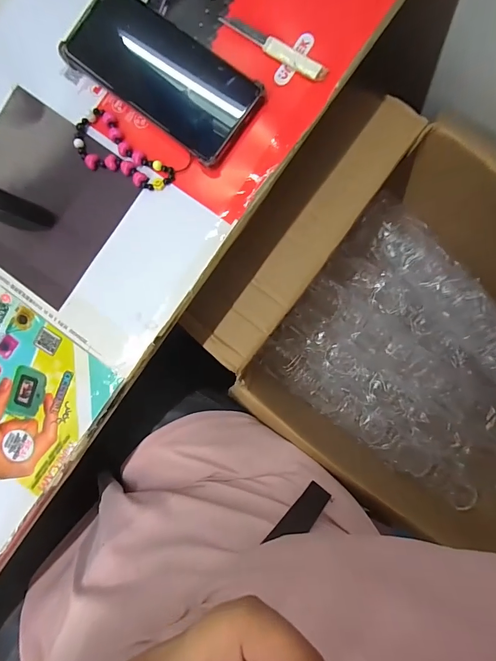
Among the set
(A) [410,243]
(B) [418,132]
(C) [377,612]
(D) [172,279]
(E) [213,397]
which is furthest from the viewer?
(A) [410,243]

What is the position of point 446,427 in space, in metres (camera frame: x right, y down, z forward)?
(0.354, 0.174, 0.632)

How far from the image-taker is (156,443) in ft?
1.45

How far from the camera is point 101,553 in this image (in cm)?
36.5

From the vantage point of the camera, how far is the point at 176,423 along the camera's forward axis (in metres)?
0.46

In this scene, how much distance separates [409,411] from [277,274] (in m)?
0.41

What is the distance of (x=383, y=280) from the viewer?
635 mm

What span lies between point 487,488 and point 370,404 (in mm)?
264

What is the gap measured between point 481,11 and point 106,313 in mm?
559

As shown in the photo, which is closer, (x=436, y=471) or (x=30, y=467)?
(x=30, y=467)

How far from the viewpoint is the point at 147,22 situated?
30.2cm

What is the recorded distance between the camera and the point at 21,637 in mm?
412

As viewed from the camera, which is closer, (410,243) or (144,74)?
(144,74)

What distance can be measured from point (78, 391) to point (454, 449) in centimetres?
62.5

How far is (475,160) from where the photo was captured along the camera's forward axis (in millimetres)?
398

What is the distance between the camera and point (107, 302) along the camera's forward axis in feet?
1.01

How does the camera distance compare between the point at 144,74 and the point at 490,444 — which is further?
the point at 490,444

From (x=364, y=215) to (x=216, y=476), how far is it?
0.46 metres

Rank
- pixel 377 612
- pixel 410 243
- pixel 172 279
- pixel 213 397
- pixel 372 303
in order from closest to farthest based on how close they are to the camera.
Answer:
pixel 377 612 < pixel 172 279 < pixel 213 397 < pixel 410 243 < pixel 372 303

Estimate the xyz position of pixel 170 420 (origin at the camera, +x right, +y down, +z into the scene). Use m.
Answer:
(-0.100, 0.117, 0.461)

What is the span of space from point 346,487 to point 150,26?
50.2cm

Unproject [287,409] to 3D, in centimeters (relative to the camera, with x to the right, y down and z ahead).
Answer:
(7.5, 14.8, 66.2)

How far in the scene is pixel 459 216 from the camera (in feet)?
1.68
